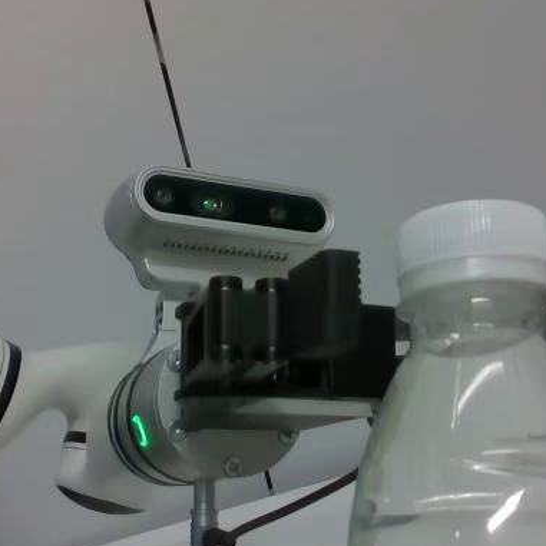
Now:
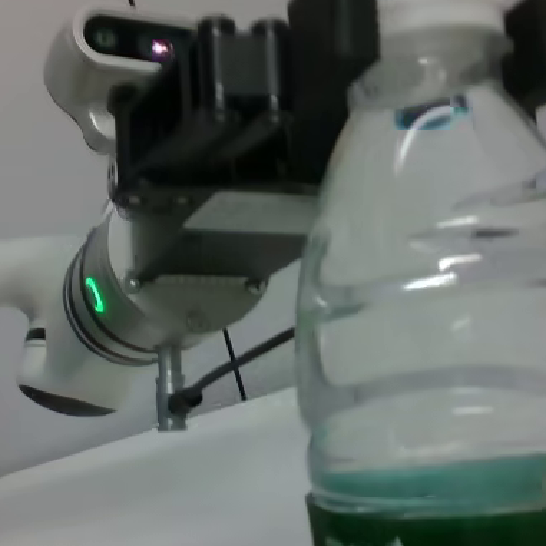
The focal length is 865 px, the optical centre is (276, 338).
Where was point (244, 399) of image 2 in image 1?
[271, 494]
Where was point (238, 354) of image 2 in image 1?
hidden
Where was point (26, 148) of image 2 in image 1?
[72, 251]
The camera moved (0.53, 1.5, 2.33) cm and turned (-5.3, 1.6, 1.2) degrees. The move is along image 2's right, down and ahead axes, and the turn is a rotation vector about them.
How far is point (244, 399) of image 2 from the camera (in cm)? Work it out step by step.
Same point in image 1: (271, 494)
Lens distortion: small
With the camera's turn undone = (271, 494) rotated by (5.3, -1.6, -1.2) degrees = (249, 413)
Shift in y = 413 - 399 = 14 px
Pixels from centre = 413 - 338 = 75 px
Depth = (focal length × move down - pixels from centre × move ahead) / shift = (865 × 1.5 - 75 × 2.33) / 14 = (1297.5 - 174.75) / 14 = 1122.75 / 14 = 80.2 cm
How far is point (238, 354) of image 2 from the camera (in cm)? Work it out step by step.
Same point in image 1: hidden, so can't triangulate
Estimated depth ≈ 79.7 cm
